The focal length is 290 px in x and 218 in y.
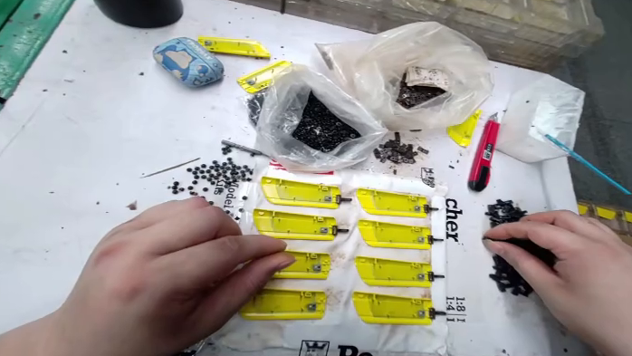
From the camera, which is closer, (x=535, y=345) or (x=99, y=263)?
(x=99, y=263)

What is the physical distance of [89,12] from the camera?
0.29m

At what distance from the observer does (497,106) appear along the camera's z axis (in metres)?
0.37

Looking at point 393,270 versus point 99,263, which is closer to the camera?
point 99,263

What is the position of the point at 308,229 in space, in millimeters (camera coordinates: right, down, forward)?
(-6, 63, 264)

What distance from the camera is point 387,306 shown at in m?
0.26

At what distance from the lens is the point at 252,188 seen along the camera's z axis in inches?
10.53

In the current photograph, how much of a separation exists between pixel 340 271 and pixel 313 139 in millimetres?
166

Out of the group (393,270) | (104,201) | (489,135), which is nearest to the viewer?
(104,201)

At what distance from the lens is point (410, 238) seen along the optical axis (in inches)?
11.16

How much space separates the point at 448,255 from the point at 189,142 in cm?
29.4

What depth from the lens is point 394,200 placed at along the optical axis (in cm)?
29.2

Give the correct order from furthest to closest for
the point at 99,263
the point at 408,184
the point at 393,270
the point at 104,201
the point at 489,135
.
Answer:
the point at 489,135 → the point at 408,184 → the point at 393,270 → the point at 104,201 → the point at 99,263

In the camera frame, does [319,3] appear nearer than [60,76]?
No

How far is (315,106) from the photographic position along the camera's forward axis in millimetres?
298

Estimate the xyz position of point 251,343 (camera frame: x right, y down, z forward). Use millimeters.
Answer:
(-50, 170, 229)

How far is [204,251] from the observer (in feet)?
0.53

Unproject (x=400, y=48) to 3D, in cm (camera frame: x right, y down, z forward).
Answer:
(9.1, -18.3, 29.6)

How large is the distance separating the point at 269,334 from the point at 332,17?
18.39 inches

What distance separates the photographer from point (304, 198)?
272mm

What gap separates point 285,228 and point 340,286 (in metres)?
0.08

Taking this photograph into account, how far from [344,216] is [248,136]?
5.51 inches

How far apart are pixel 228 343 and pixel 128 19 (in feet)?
1.33
